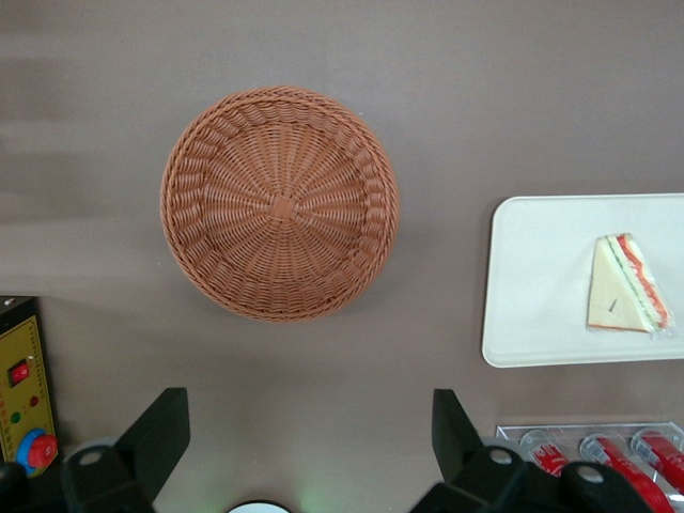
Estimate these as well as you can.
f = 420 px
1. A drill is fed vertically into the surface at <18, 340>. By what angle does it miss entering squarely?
89 deg
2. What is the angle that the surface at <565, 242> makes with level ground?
1 deg
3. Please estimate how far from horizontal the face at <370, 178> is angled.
64 deg
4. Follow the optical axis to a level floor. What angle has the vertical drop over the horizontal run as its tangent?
75 deg
